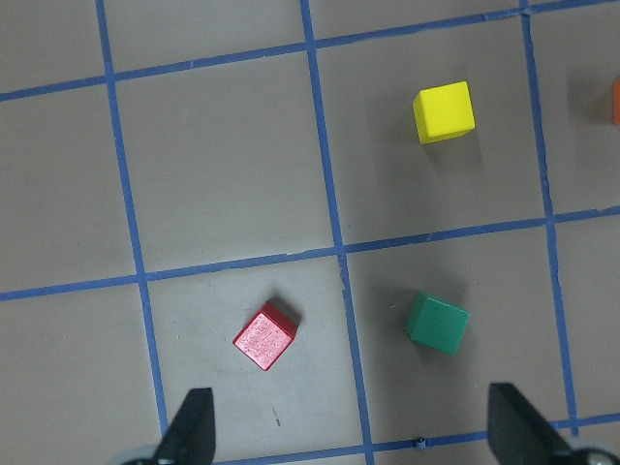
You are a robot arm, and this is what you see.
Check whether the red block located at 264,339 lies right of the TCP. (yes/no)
no
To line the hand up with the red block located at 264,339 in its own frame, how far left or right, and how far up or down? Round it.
Go 3in left and 4in down.
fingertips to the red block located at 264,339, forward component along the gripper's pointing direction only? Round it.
12in in the pointing direction.
